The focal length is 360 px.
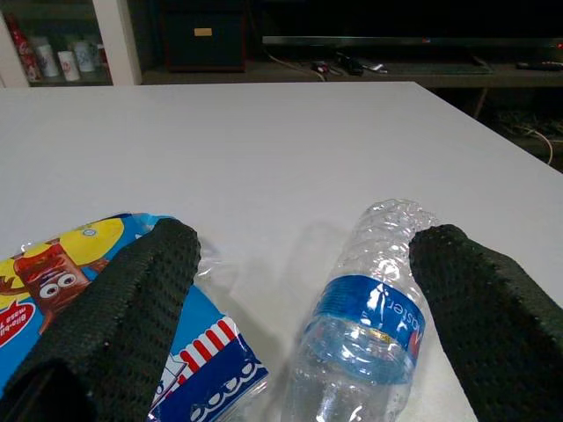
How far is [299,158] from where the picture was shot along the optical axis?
0.37 m

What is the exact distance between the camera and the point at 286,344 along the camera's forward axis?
0.615ft

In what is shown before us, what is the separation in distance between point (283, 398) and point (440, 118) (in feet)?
1.45

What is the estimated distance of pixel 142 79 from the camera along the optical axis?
1076mm

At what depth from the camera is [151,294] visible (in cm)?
7.0

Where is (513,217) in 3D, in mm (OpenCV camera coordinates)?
(188, 8, 287)

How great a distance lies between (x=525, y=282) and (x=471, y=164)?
34.0 centimetres

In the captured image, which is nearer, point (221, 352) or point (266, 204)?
point (221, 352)

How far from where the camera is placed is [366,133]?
1.413ft

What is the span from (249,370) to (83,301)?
3.99 inches

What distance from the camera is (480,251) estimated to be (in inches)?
3.10

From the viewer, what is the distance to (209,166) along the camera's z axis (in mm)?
348

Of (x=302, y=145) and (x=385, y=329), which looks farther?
(x=302, y=145)

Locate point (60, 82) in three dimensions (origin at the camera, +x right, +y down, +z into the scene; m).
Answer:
(-0.654, -0.370, 1.045)

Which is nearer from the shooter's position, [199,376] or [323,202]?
[199,376]

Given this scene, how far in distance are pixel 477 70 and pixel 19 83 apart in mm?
1405

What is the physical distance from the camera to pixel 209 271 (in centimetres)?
23.0

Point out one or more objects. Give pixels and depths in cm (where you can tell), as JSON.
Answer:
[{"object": "crushed clear plastic bottle", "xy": [365, 321]}, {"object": "white table", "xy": [265, 149], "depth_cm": 38.5}]
